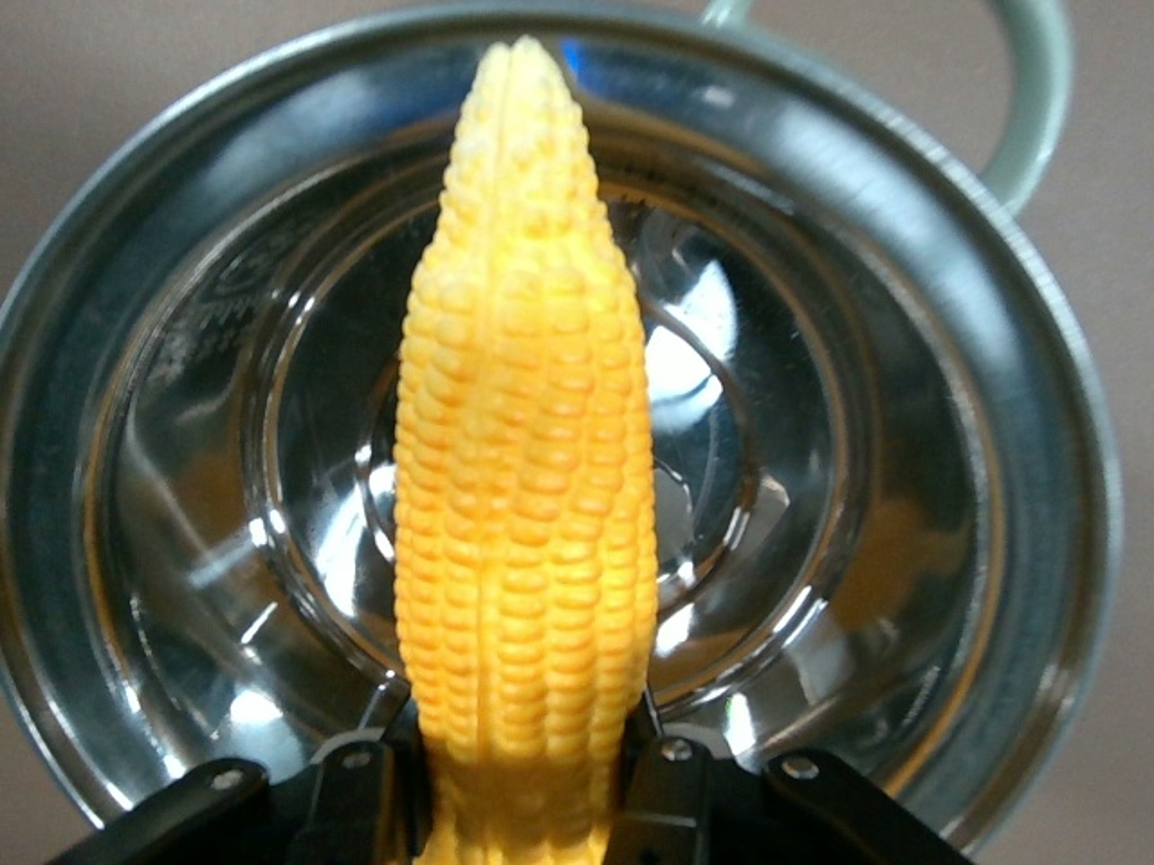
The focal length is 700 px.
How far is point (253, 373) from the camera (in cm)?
19.3
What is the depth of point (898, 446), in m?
0.188
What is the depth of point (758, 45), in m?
0.126
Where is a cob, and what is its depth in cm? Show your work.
Location: (527, 548)
Endpoints: (395, 451), (650, 451)
Apparent size = 650 - 395 = 255 px
Actual size ≈ 4.2 cm
Depth = focal length * actual size / apparent size = 700 * 4.2 / 255 = 11.5 cm
